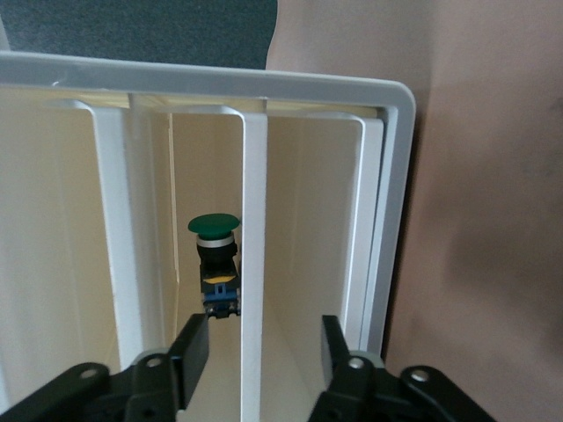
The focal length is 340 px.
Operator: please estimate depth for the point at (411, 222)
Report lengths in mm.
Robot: Approx. 199 mm
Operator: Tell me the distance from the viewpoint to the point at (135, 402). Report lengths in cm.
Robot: Approx. 8.9 cm
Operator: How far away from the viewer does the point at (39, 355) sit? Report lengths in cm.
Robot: Approx. 21.5 cm
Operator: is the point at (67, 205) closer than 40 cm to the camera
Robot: Yes
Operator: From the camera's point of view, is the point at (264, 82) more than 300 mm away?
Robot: No
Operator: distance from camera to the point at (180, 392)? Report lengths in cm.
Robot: Approx. 12.3 cm
